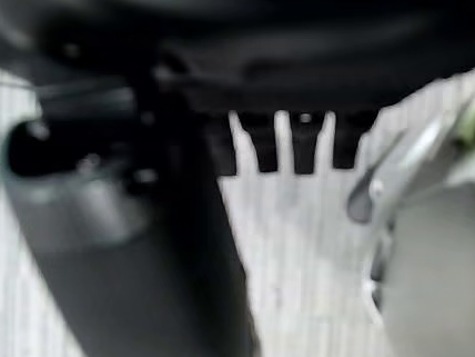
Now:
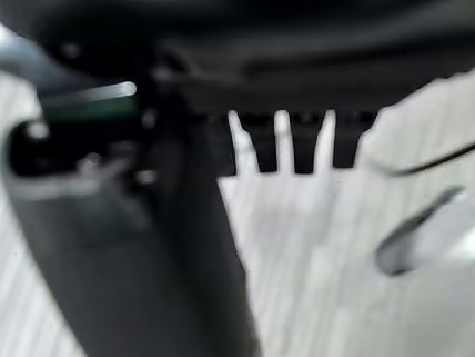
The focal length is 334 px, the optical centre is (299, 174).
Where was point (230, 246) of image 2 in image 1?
on the gripper
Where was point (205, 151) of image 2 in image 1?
on the gripper
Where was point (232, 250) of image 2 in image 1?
on the gripper
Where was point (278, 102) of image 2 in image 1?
on the gripper
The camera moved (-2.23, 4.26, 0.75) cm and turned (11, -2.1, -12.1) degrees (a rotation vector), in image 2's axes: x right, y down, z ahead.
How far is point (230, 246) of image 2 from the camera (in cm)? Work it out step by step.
In image 1: it moves with the camera, so can't triangulate
Depth by eye ≈ 8.4 cm
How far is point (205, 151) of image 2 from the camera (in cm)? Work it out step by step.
In image 1: it moves with the camera, so can't triangulate
Depth by eye ≈ 7.7 cm
